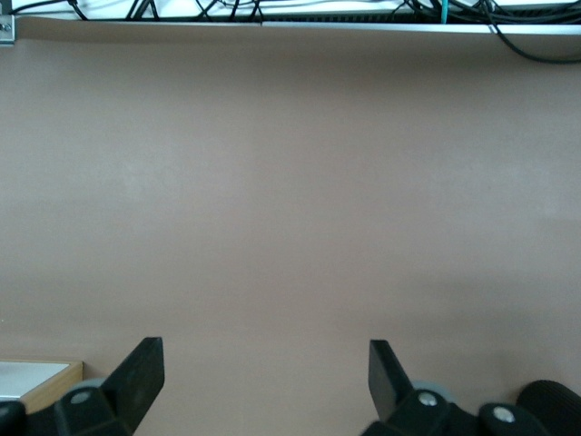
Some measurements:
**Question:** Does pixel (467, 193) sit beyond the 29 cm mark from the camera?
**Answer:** Yes

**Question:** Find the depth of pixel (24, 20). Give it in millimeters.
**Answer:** 561 mm

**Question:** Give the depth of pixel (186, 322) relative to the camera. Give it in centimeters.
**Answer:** 56.8 cm

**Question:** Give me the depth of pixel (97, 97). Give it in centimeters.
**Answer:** 56.2 cm

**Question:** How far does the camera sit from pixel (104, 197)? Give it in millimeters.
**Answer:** 566 mm

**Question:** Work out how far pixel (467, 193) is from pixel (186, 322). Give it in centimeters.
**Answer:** 49.3 cm

